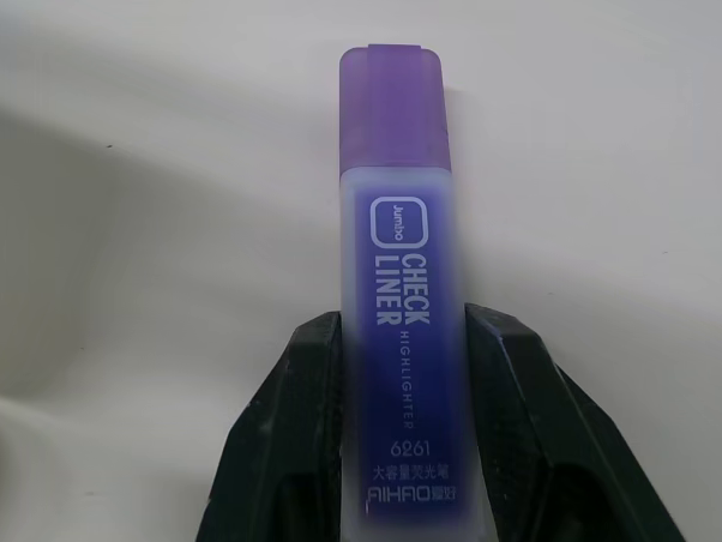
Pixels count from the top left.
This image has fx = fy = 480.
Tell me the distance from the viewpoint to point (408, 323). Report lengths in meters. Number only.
0.088

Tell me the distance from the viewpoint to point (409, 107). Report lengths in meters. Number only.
0.102

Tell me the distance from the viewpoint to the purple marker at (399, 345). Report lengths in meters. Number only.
0.086

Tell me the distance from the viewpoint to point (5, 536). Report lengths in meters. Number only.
0.095

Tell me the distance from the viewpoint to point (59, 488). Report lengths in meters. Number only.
0.098

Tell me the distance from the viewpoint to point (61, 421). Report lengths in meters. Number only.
0.103

